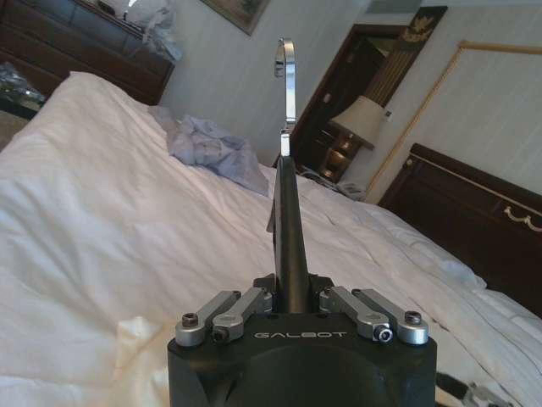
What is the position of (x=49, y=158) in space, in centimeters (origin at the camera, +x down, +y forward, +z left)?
(-8.4, 56.5, 38.3)

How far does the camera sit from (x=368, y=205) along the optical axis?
7.172 feet

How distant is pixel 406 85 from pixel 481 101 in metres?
0.71

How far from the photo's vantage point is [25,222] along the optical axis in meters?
0.41

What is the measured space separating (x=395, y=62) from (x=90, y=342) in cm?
324.7

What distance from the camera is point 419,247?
1804 millimetres

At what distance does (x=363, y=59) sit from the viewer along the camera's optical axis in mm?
3714

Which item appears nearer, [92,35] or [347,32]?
[92,35]

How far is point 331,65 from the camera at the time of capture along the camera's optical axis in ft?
12.36

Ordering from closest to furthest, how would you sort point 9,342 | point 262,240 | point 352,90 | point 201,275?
point 9,342 < point 201,275 < point 262,240 < point 352,90

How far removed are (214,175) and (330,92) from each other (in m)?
3.14

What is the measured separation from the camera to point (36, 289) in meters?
0.34

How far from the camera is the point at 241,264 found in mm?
620

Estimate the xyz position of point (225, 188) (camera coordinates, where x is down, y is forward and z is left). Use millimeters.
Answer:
(-57, 991, 141)

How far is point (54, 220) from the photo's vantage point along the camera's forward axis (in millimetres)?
448

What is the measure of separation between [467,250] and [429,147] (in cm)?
83.3

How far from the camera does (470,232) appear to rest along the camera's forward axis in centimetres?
197.0

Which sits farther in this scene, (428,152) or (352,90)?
(352,90)

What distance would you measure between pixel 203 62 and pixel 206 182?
9.170 feet

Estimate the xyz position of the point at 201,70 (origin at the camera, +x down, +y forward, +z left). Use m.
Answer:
(-1.372, 3.327, 0.715)

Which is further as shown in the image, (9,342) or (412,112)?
(412,112)

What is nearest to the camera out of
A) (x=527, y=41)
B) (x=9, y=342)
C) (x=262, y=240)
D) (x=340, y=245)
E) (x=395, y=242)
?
(x=9, y=342)

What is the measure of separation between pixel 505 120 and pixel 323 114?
2.09 metres
